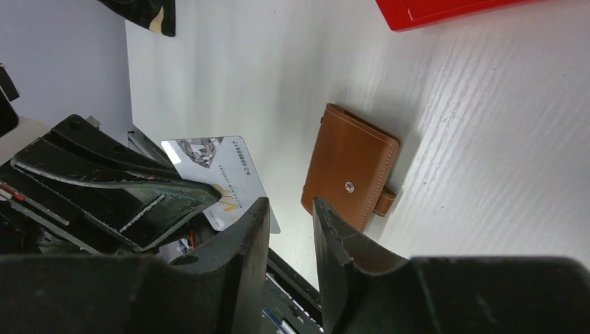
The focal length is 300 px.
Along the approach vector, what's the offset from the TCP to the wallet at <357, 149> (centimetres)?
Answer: 7.9 centimetres along the approach axis.
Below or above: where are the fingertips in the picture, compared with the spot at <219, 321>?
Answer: In the picture, the fingertips are above the spot at <219, 321>.
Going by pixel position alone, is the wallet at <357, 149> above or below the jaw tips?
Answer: In the picture, the wallet at <357, 149> is above the jaw tips.
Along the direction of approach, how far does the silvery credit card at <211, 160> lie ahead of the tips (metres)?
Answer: 0.033 metres forward.
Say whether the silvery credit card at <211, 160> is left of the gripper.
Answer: Yes
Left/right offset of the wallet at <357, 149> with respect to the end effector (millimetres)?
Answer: 52 millimetres to the right, roughly.
